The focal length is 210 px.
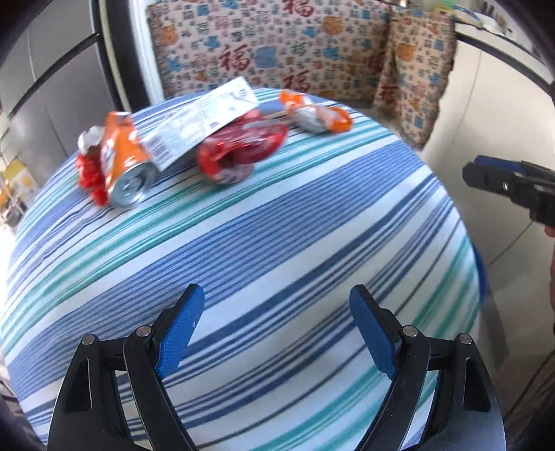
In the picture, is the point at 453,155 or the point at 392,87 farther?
the point at 392,87

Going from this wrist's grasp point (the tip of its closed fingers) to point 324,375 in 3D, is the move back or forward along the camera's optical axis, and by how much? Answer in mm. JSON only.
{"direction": "back", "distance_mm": 31}

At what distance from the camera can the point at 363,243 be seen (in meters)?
0.153

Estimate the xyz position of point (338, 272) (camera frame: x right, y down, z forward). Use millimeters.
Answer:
(42, 29, 139)

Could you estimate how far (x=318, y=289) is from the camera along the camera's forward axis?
0.132 meters

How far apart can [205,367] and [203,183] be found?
0.526 feet

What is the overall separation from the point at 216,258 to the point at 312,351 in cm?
9.0

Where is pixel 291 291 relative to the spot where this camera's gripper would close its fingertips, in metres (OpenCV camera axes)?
(0.010, 0.005, 0.002)

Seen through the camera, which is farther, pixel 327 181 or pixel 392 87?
pixel 392 87

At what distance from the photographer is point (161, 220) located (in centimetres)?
16.9

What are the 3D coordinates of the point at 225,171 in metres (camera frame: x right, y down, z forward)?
(-0.042, -0.048, 0.168)

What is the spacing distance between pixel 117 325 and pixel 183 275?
6.7 centimetres

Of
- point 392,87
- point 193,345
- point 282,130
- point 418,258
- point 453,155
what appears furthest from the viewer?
point 392,87

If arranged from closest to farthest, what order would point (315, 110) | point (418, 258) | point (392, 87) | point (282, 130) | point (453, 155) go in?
point (418, 258) → point (282, 130) → point (315, 110) → point (453, 155) → point (392, 87)

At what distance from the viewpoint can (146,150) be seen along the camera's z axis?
157mm

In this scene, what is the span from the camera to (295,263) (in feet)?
0.473

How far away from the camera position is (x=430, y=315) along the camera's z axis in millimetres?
115

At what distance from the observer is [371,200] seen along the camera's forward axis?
0.594 ft

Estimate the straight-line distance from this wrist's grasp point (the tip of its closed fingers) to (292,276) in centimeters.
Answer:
1.4

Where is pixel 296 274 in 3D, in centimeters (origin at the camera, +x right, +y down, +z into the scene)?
(1.3, 3.0, 13.9)

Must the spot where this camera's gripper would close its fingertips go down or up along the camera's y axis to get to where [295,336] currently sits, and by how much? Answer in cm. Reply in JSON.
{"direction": "down", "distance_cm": 2.8}

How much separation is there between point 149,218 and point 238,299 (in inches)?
4.52

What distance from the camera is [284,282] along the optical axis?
13.6 cm

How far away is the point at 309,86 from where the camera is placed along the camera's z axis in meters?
0.748

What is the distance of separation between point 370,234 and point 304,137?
0.501 ft

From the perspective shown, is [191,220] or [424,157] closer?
[191,220]

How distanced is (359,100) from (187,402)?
1121mm
